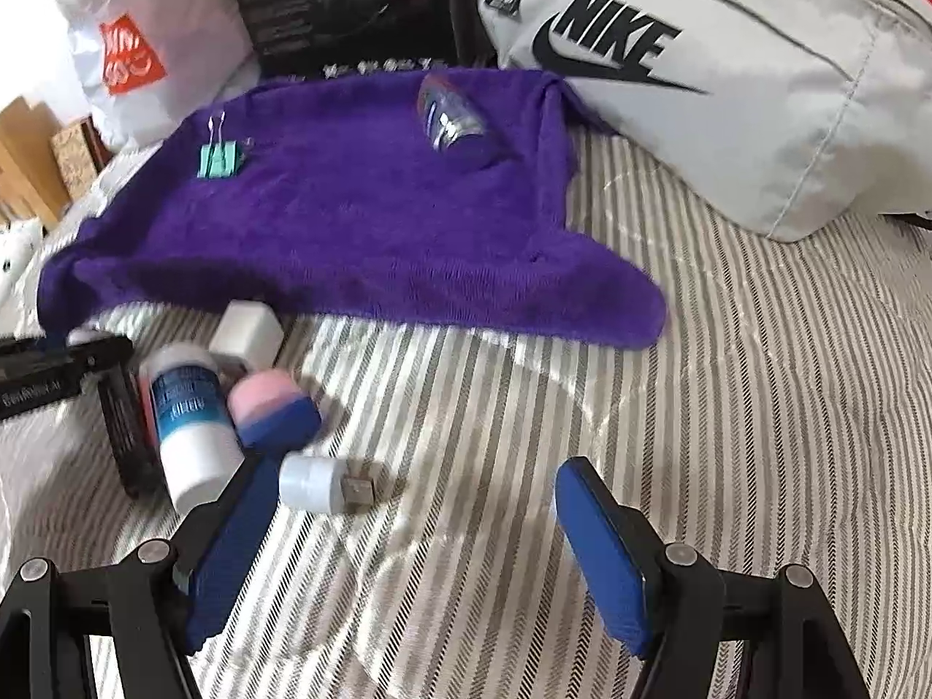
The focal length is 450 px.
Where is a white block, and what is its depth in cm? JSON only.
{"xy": [247, 334], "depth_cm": 19.3}
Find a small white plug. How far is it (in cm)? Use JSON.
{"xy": [324, 485], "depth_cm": 15.2}
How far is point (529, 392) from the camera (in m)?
0.180
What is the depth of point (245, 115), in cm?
33.9
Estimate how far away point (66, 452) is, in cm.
20.4
